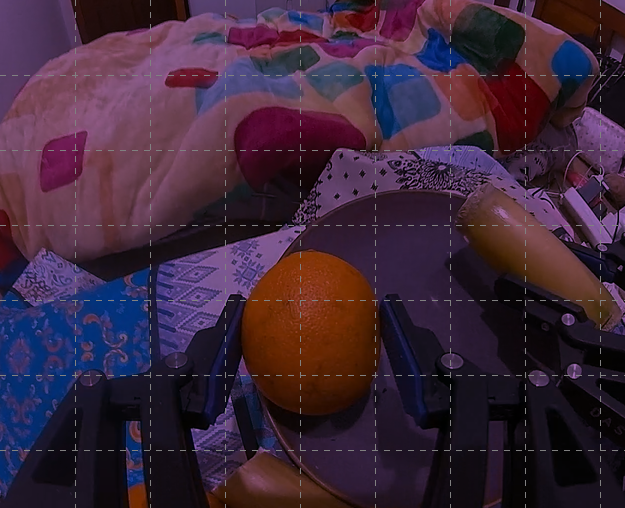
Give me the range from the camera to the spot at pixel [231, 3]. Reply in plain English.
Approximately 49.8 inches.
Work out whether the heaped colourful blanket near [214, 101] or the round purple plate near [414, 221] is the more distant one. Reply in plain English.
My answer is the heaped colourful blanket.
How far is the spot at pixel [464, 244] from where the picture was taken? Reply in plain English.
Approximately 7.2 inches.
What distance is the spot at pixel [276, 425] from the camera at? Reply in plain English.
Maybe 4.6 inches.
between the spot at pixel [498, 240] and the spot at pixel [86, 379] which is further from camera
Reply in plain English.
The more distant is the spot at pixel [498, 240].
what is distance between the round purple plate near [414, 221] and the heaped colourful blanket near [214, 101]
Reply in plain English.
Estimated: 10.4 inches.
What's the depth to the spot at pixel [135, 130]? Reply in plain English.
12.5 inches.
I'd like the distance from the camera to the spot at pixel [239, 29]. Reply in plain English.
That's 24.2 inches.
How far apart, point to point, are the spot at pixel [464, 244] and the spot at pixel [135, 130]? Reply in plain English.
~15.0 inches
